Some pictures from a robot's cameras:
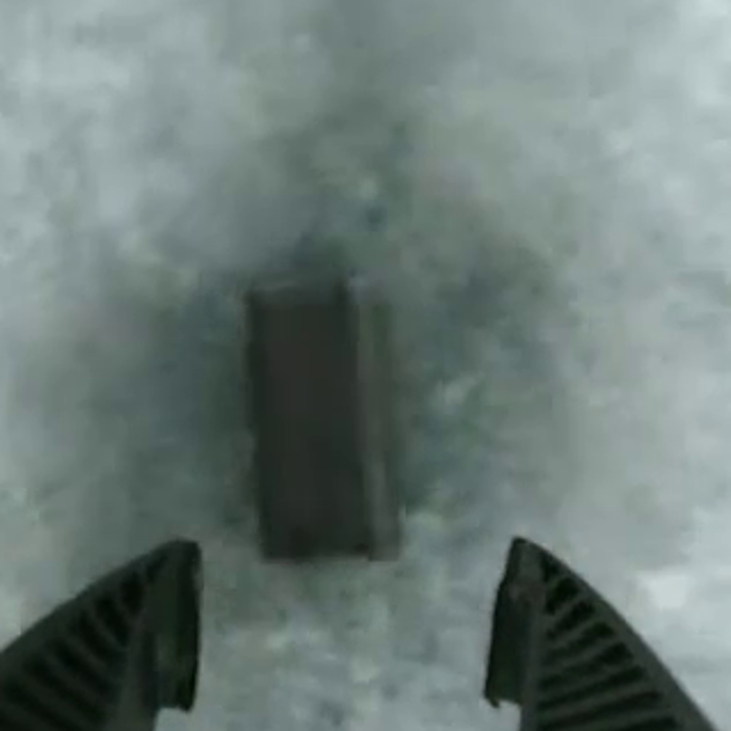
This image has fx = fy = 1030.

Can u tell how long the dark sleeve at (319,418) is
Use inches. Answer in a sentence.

It comes to about 1.4 inches.

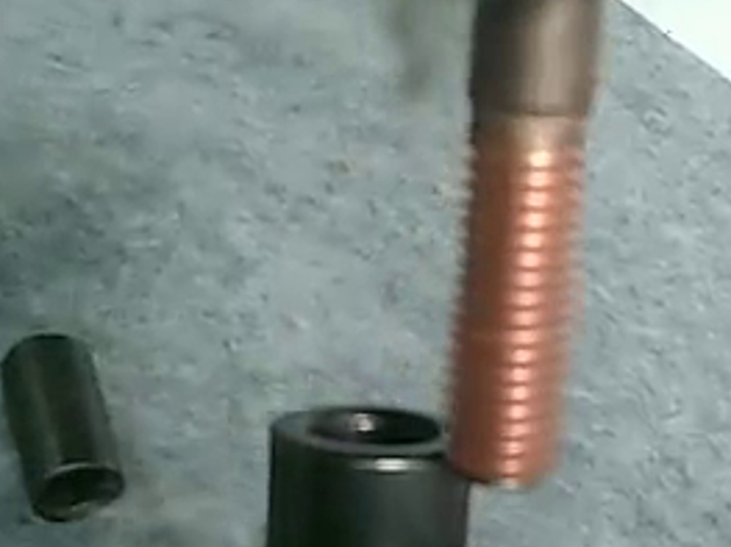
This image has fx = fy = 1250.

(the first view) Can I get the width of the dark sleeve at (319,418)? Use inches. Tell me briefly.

Around 0.8 inches, I'd say.

